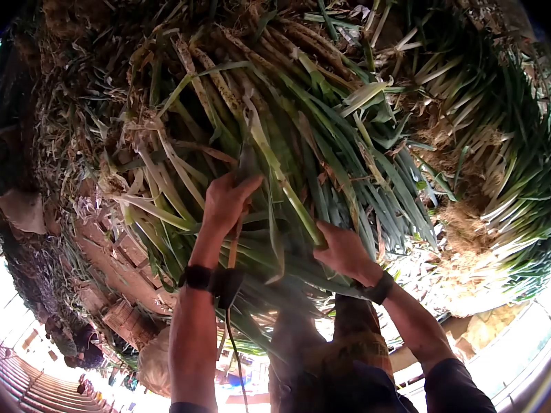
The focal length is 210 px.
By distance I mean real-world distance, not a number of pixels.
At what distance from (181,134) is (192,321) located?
1.648 feet

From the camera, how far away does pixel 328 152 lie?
0.486m

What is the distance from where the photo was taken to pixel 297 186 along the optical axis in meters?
0.540

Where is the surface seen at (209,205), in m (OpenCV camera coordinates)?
(-0.110, -0.002, 0.341)

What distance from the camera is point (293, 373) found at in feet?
1.635

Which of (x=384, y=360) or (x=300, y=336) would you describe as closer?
(x=384, y=360)

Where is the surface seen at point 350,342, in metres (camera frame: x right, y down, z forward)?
(0.233, 0.422, 0.528)

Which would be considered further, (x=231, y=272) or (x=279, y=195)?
(x=279, y=195)

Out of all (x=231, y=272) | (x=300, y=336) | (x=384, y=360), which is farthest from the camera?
(x=300, y=336)

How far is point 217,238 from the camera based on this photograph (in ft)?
1.060

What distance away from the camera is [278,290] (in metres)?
0.612

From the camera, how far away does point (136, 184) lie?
537 millimetres

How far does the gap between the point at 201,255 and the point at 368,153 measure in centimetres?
41.9

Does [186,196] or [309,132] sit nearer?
[309,132]

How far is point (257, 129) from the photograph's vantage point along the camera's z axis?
1.537 ft

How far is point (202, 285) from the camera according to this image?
29.2cm

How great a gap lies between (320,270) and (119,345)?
281.0 cm

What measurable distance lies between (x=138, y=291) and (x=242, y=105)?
5.993ft

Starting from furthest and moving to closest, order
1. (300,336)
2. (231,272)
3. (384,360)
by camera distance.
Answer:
1. (300,336)
2. (384,360)
3. (231,272)

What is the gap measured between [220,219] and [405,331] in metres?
0.398

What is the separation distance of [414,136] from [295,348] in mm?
1018

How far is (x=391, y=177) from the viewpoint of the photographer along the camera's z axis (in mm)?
491

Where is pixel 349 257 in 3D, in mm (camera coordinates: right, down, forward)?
(133, 91, 358)
